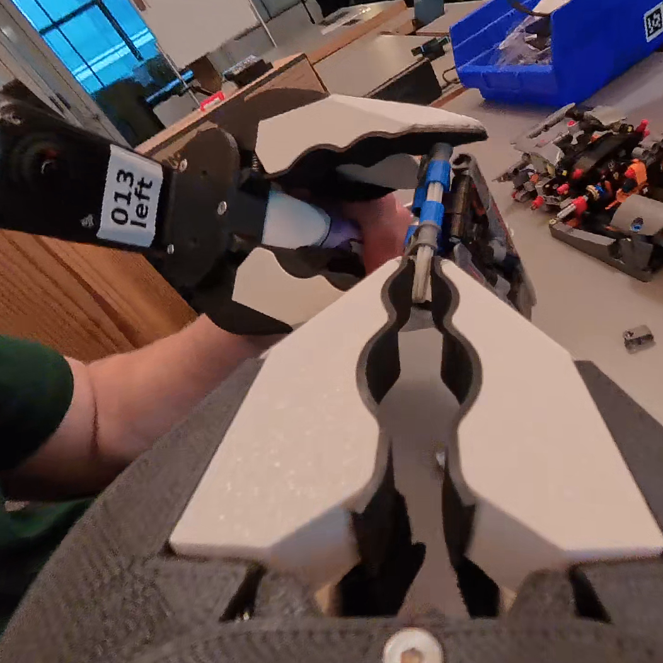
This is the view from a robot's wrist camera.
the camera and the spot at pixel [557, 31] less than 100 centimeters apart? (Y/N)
Y

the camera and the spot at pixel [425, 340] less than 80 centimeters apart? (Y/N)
Y

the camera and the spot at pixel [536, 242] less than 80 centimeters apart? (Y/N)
Y

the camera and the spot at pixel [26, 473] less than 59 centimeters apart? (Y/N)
Y

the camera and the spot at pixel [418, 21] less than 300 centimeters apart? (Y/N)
Y

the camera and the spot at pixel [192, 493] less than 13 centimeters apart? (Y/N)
Y

